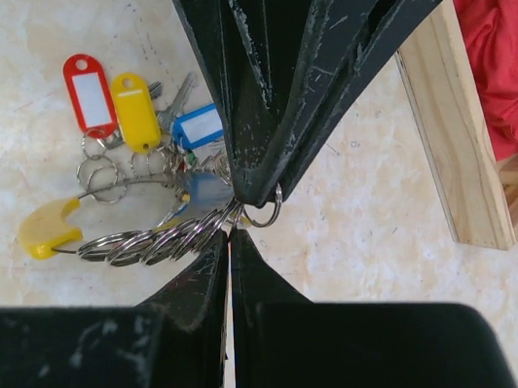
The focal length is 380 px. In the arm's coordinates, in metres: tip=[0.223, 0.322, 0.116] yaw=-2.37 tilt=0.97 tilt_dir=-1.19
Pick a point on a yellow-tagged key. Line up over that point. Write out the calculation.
Yellow-tagged key: at (129, 88)
Where the gripper would land: (152, 213)
Gap right in the picture ≈ -0.017 m
Gap up in the picture ≈ 0.075 m
Picture right, in the arm's axes = (cos(yaw), sin(yaw)) = (cos(-2.37), sin(-2.37)) = (-0.717, -0.697)
Picture up, in the arm's axes = (-sin(yaw), cos(yaw)) = (0.697, -0.717)
Move = gap right × picture right + gap up × picture up = -0.017 × (-0.717, -0.697) + 0.075 × (0.697, -0.717) = (0.064, -0.042) m
New position = tip + move = (0.223, 0.322) + (0.064, -0.042) = (0.287, 0.280) m
Length of the move = √(0.064² + (-0.042)²) = 0.077 m
Already lined up (within 0.02 m)? 0.077 ≥ 0.02, so no
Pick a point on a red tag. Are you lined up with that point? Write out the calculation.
Red tag: at (85, 78)
Where the gripper would land: (152, 213)
Gap right in the picture ≈ -0.041 m
Gap up in the picture ≈ 0.079 m
Picture right, in the arm's axes = (cos(yaw), sin(yaw)) = (cos(-2.37), sin(-2.37)) = (-0.717, -0.697)
Picture up, in the arm's axes = (-sin(yaw), cos(yaw)) = (0.697, -0.717)
Move = gap right × picture right + gap up × picture up = -0.041 × (-0.717, -0.697) + 0.079 × (0.697, -0.717) = (0.084, -0.028) m
New position = tip + move = (0.223, 0.322) + (0.084, -0.028) = (0.307, 0.294) m
Length of the move = √(0.084² + (-0.028)²) = 0.089 m
Lined up (within 0.02 m)? 0.089 ≥ 0.02, so no
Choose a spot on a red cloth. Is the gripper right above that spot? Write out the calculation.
Red cloth: at (505, 1)
Where the gripper would land: (152, 213)
Gap right in the picture ≈ 0.261 m
Gap up in the picture ≈ 0.168 m
Picture right, in the arm's axes = (cos(yaw), sin(yaw)) = (cos(-2.37), sin(-2.37)) = (-0.717, -0.697)
Picture up, in the arm's axes = (-sin(yaw), cos(yaw)) = (0.697, -0.717)
Move = gap right × picture right + gap up × picture up = 0.261 × (-0.717, -0.697) + 0.168 × (0.697, -0.717) = (-0.070, -0.302) m
New position = tip + move = (0.223, 0.322) + (-0.070, -0.302) = (0.153, 0.020) m
Length of the move = √((-0.070)² + (-0.302)²) = 0.310 m
Lined up (within 0.02 m)? 0.310 ≥ 0.02, so no
